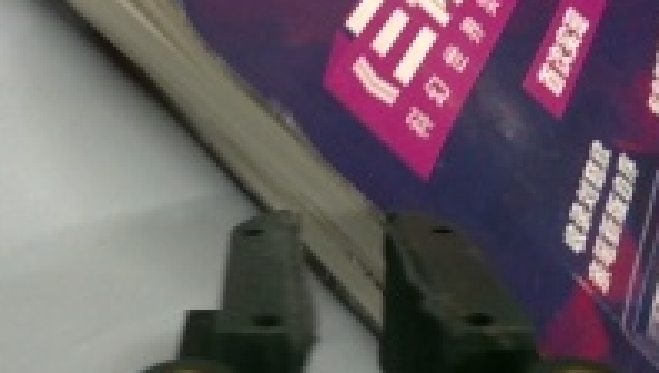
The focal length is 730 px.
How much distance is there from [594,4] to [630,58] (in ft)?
0.049

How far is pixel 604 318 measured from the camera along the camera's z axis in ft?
0.389

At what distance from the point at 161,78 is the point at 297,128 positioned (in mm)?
36

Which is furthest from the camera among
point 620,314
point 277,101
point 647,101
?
point 647,101

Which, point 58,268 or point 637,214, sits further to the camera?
point 637,214

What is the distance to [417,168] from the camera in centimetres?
10.6

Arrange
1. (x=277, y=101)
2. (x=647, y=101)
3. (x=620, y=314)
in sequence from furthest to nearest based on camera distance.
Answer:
(x=647, y=101) > (x=620, y=314) > (x=277, y=101)

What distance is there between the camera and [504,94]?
143 millimetres

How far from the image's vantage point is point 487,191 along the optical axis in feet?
0.384

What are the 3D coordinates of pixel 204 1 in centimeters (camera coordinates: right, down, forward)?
(-1.9, -2.8, 10.9)

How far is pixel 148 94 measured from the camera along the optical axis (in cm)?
13.4

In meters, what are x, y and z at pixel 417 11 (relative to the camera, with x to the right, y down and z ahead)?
(0.016, -0.031, 0.133)

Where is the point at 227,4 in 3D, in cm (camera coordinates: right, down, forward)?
(-1.5, -2.6, 10.6)

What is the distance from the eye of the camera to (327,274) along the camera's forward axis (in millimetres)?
113

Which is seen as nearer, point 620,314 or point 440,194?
point 440,194

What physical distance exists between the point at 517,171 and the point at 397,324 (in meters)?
0.055

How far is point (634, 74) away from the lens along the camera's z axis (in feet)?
0.538

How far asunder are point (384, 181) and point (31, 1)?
7.8cm

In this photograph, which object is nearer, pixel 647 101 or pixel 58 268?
pixel 58 268

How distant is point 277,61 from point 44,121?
0.156 feet

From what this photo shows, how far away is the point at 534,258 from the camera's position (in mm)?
111

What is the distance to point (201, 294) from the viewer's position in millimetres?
121

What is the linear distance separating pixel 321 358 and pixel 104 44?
0.071 meters
